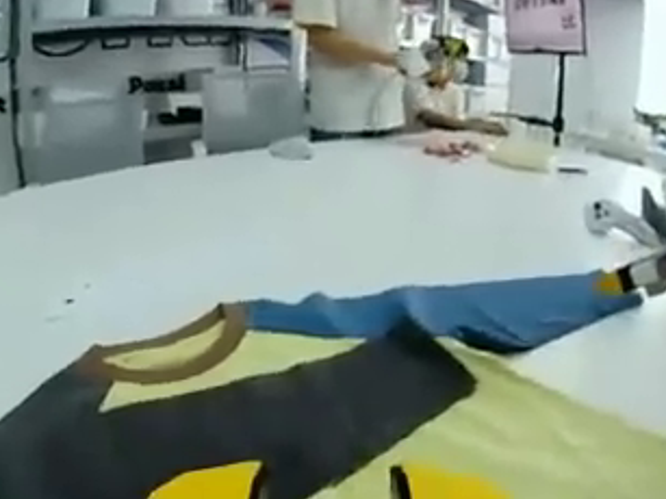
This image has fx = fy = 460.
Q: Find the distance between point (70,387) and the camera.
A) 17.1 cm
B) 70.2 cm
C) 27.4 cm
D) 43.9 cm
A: C
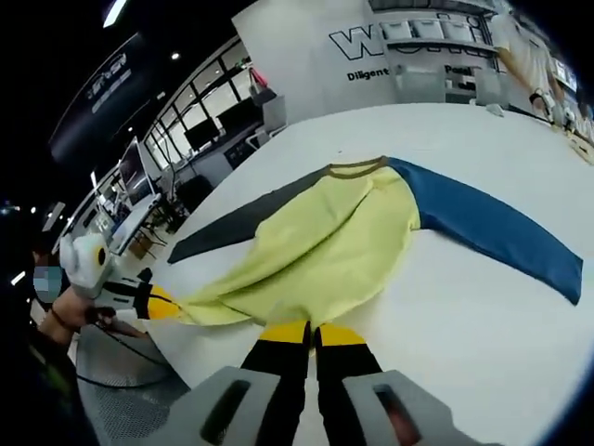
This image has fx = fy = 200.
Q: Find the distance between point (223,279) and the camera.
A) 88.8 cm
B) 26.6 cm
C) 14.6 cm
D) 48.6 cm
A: B
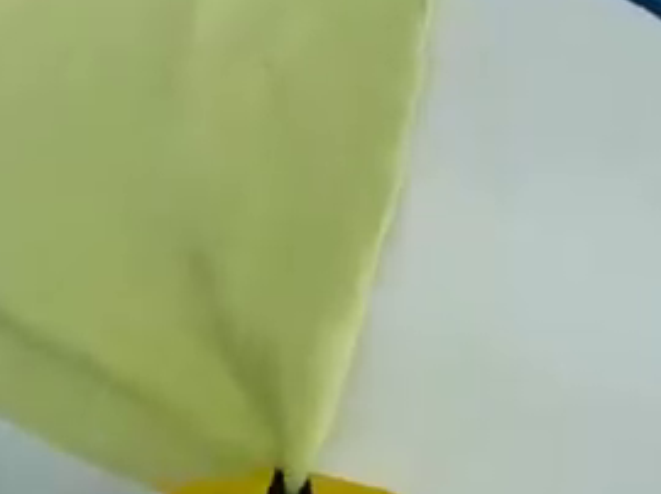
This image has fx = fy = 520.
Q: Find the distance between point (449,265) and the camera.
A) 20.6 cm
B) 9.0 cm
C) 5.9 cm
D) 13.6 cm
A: D
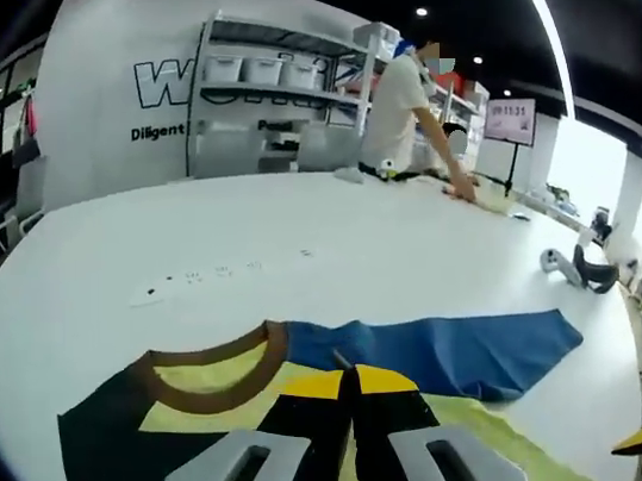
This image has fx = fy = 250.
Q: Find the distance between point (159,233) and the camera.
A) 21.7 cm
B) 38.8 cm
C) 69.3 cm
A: B
